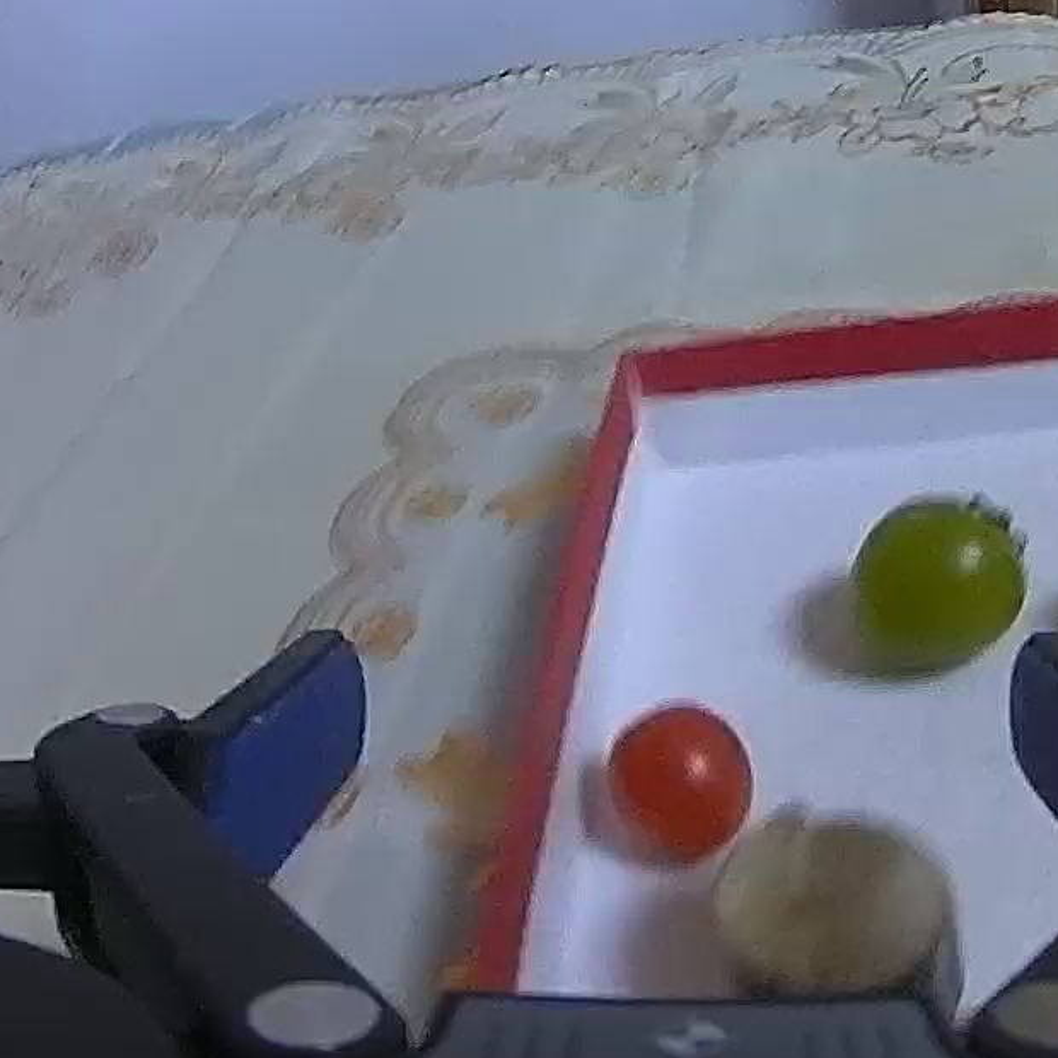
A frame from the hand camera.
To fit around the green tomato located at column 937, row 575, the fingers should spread 1.3 inches.
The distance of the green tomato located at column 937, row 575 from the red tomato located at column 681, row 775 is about 2.5 inches.
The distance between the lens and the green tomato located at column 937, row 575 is 9.3 inches.
